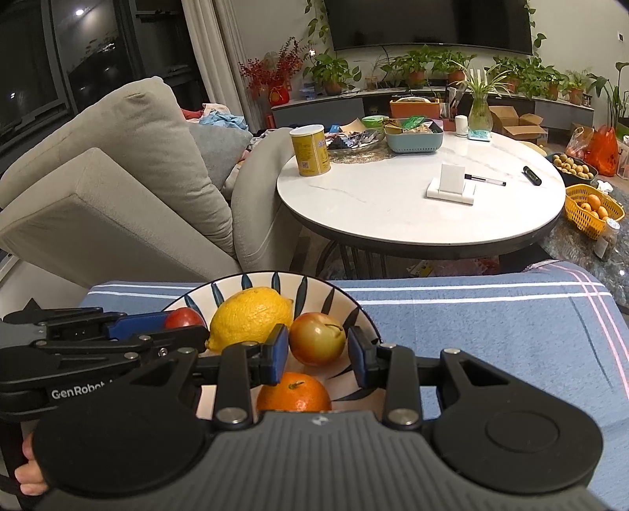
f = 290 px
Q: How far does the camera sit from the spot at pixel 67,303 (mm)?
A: 861 millimeters or so.
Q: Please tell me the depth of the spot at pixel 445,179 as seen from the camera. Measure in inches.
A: Maybe 20.3 inches.
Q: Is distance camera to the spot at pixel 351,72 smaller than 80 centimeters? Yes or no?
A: no
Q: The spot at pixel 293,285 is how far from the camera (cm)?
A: 21.0 centimeters from the camera.
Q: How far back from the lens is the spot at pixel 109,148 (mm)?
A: Looks like 319 millimeters.
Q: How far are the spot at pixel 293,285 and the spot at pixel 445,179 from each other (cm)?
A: Just about 44.3 centimeters.
